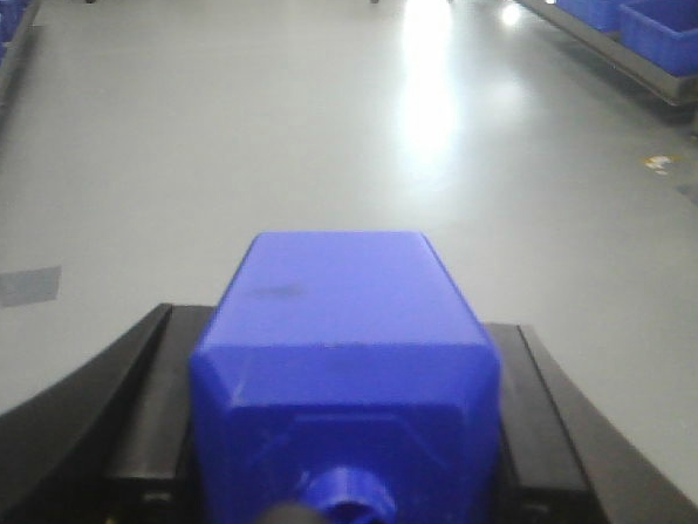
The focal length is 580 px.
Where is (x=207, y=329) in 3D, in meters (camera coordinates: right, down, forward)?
(-0.022, 0.011, 0.091)

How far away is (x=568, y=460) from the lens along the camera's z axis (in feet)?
0.28

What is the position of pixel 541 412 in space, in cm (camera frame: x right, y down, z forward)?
(3.1, 2.4, 9.5)

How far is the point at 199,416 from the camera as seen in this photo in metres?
0.08

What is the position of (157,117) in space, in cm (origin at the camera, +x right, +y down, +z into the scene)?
(-77.7, -58.6, 230.8)

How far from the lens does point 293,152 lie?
214.3 centimetres

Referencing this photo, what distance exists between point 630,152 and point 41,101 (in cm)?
234.7

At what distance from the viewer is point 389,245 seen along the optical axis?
0.12m

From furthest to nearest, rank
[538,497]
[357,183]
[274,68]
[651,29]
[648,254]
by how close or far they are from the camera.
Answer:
[274,68] > [651,29] > [357,183] > [648,254] > [538,497]

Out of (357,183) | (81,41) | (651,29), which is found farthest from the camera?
(81,41)

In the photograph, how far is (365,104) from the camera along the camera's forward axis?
244.3cm

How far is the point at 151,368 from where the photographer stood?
0.10 meters

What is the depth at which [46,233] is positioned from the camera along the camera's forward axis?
5.682 feet

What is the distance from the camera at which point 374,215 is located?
1.86 metres

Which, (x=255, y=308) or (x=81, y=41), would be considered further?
(x=81, y=41)

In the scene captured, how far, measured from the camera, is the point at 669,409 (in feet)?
4.36

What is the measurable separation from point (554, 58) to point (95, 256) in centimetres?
229.1

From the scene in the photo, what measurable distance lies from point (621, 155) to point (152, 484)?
2.33 m

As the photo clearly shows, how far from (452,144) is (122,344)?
2.18m

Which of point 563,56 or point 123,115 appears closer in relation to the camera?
point 123,115

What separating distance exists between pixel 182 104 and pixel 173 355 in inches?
97.87

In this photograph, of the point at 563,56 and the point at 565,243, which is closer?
the point at 565,243

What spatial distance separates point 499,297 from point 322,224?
0.58m
